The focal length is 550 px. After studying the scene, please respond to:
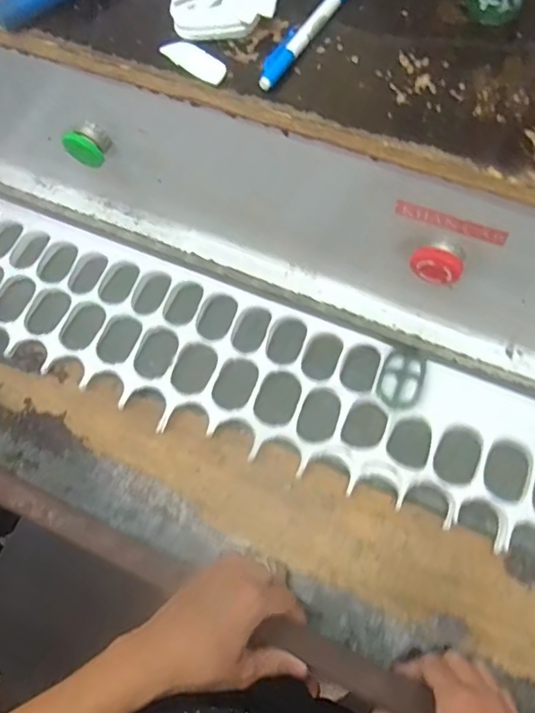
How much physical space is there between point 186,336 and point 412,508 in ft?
0.966

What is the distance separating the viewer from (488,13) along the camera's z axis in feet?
1.191

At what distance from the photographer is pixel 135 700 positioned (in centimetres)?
39.9

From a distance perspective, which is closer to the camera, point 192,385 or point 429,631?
point 429,631

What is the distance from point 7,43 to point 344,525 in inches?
19.75

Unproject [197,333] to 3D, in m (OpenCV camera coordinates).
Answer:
(-0.077, -0.026, 0.610)

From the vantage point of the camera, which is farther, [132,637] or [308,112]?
[132,637]

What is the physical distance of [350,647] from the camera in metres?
0.502

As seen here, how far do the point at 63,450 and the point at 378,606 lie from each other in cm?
35.9

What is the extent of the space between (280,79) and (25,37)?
0.658 feet

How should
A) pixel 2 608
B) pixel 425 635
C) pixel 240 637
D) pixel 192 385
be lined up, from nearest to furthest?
pixel 240 637 < pixel 425 635 < pixel 192 385 < pixel 2 608

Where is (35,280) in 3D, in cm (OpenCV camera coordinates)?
(-27.4, -9.1, 65.5)

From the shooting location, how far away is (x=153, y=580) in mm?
535

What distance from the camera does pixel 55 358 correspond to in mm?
626

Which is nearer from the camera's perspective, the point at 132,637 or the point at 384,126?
the point at 384,126

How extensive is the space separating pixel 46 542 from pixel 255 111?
58.61 inches

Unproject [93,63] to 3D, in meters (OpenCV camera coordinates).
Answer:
(-0.126, -0.212, 0.396)

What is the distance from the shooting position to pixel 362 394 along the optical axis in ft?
1.838

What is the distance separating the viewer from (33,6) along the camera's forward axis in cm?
39.0

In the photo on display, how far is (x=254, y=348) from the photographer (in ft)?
1.954

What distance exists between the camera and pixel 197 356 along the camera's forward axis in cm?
60.2

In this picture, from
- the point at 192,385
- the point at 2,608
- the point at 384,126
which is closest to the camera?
the point at 384,126

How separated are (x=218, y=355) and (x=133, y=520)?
0.191m
